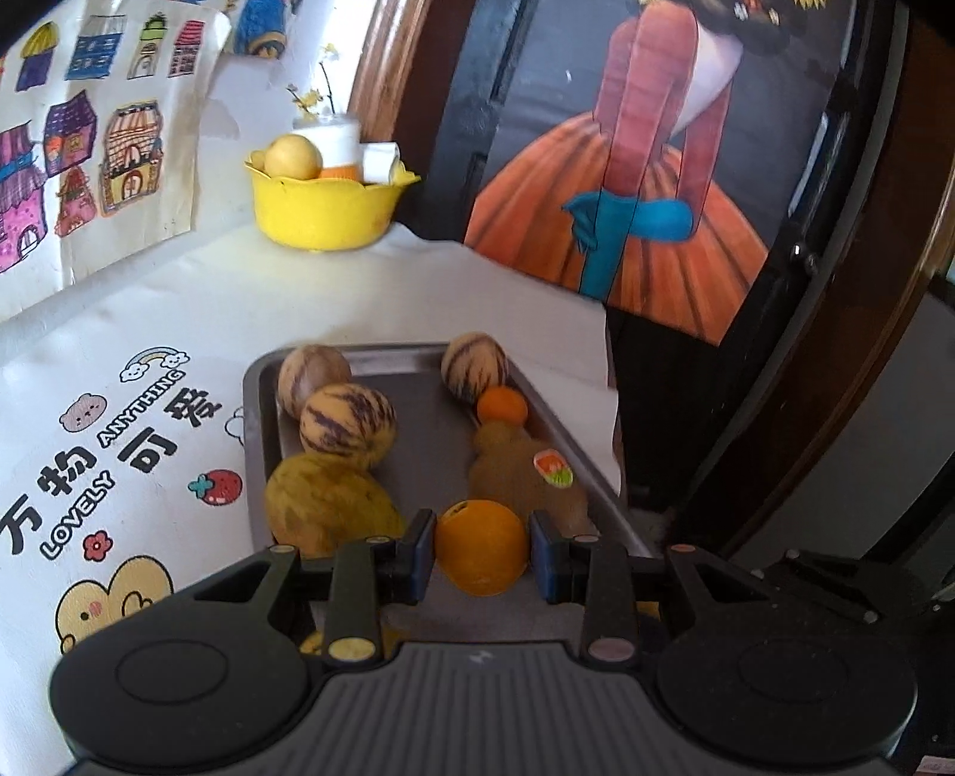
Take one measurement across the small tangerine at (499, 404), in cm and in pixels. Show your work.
Physical span: about 3.5 cm
Endpoints: (476, 404), (528, 406)
Apparent span = sqrt((528 - 476)^2 + (406 - 404)^2) = 52 px
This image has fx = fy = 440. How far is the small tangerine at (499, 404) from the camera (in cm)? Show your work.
Depth = focal length * physical span / apparent span = 440 * 3.5 / 52 = 29.6 cm
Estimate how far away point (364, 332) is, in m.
0.368
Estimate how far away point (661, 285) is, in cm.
82.1
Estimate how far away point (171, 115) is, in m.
0.276
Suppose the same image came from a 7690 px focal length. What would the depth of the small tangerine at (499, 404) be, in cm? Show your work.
Depth = focal length * physical span / apparent span = 7690 * 3.5 / 52 = 517.6 cm
